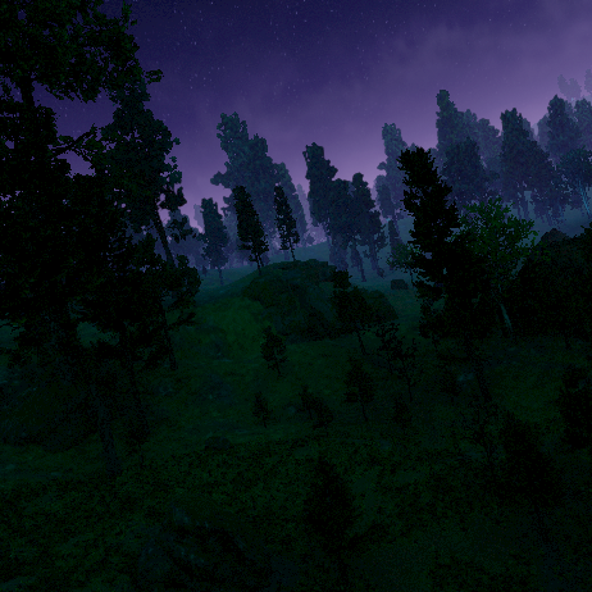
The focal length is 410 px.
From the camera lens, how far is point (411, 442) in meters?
35.8

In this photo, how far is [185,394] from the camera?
1858 inches

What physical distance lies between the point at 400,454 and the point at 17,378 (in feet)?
134

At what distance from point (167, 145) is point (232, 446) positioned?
57.2 metres

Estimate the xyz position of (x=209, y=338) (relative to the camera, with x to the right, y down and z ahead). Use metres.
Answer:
(-12.33, 5.97, 61.43)

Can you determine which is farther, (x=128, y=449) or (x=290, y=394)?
(x=290, y=394)

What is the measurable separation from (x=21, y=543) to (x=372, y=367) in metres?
36.0

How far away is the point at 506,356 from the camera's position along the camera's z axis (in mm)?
44429

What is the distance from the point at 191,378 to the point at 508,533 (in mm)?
36290

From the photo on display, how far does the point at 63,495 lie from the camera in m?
30.7

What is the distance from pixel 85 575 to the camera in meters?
20.7

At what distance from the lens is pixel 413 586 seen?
68.6 feet

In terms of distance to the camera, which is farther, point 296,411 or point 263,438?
point 296,411

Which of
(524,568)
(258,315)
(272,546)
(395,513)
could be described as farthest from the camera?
(258,315)

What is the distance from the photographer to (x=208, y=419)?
141 ft

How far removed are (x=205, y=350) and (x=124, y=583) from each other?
1571 inches

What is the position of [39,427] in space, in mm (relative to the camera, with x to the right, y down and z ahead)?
(-22416, 11311, 39101)

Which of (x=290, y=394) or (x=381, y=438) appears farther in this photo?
(x=290, y=394)

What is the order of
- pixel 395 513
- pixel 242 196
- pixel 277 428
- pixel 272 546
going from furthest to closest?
pixel 242 196 > pixel 277 428 > pixel 395 513 > pixel 272 546

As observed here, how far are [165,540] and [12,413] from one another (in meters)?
28.3

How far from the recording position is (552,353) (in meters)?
41.9

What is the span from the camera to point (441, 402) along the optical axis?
41.3 metres

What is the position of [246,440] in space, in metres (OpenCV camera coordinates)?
(-4.26, 12.73, 38.60)
